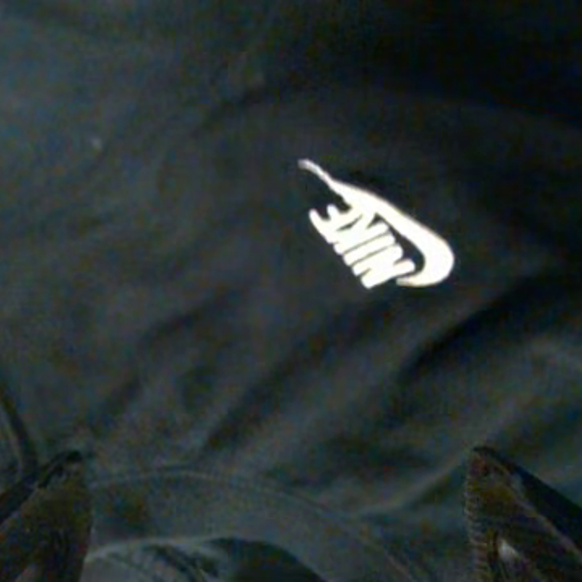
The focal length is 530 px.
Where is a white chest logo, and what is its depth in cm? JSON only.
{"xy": [356, 228], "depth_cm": 15.0}
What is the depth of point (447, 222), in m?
0.150
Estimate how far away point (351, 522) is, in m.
0.156
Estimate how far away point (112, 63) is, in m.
0.150
